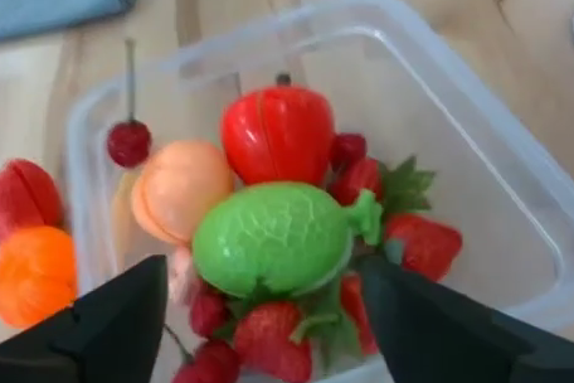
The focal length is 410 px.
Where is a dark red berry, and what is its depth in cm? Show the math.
Location: (129, 136)
Endpoints: (129, 121), (129, 168)
Span in pixels = 168 - 121 = 47 px
Physical span: about 2.3 cm
Distance from the camera = focal length * physical span / span in pixels = 410 * 2.3 / 47 = 20.1 cm
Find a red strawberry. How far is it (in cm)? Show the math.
Location: (277, 355)
Endpoints: (234, 342), (309, 342)
Span in pixels = 309 - 234 = 75 px
Physical span: about 3.0 cm
Distance from the camera = focal length * physical span / span in pixels = 410 * 3.0 / 75 = 16.4 cm
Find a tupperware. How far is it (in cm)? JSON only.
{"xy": [358, 47], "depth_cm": 27.4}
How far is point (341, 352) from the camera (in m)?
0.173
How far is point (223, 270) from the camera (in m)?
0.169
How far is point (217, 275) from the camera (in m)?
0.171
